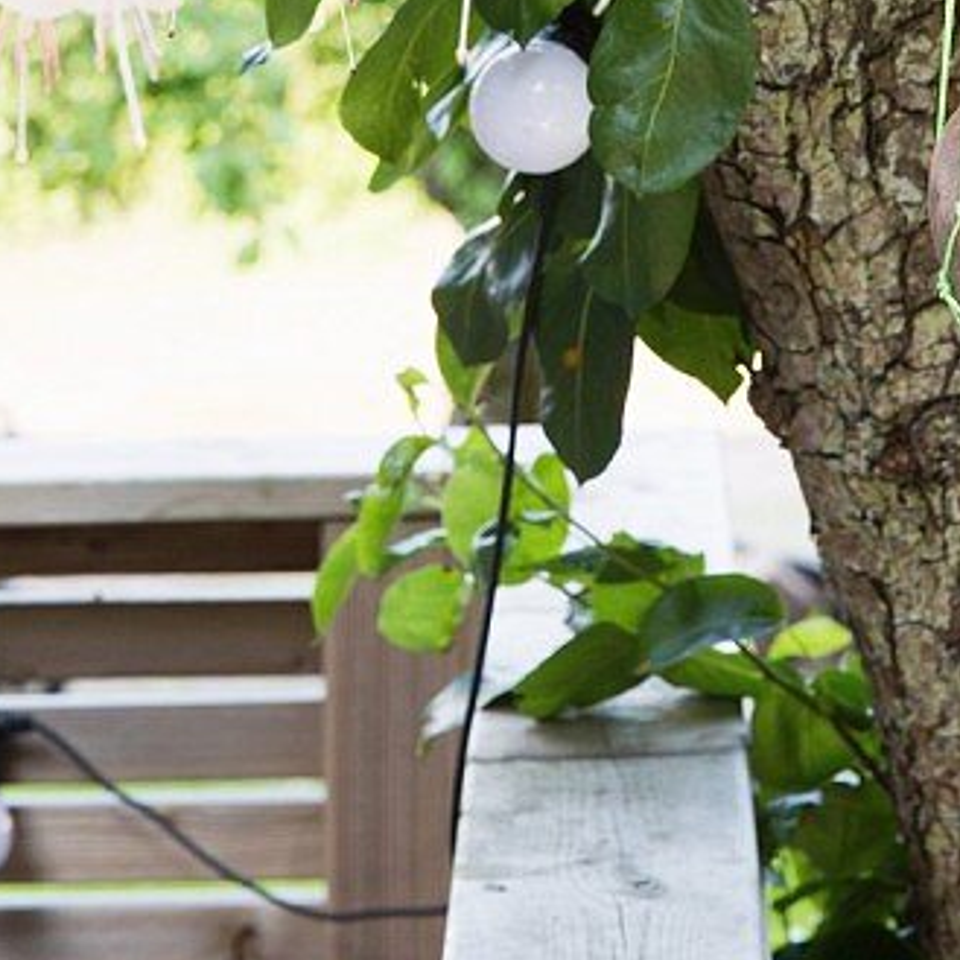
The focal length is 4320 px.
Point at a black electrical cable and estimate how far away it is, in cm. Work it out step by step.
Pixel: (500, 515)
Edge pixels: (453, 844), (550, 188)
Apparent size = √((550 - 453)² + (844 - 188)²) = 663 px
Actual size ≈ 26.7 cm
Depth = focal length · actual size / apparent size = 4320 · 26.7 / 663 = 174.0 cm
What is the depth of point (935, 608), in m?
1.657
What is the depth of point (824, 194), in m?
1.603
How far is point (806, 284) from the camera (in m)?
1.631
